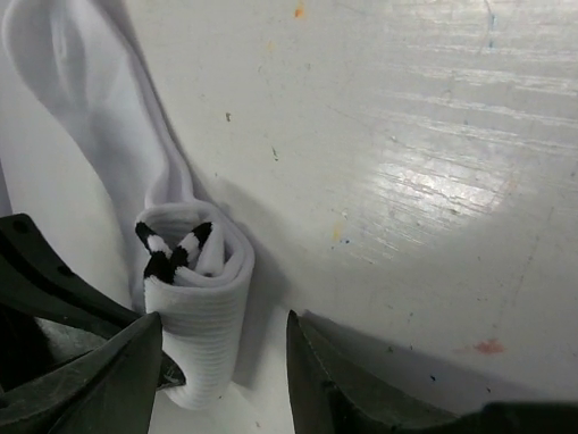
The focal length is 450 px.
fingertip approach offset of the sock @ (99, 91) - 112mm
the sock @ (99, 91) side relative to gripper (left/right) - left
gripper lateral delta to the small roll @ (201, 307) - 7mm left
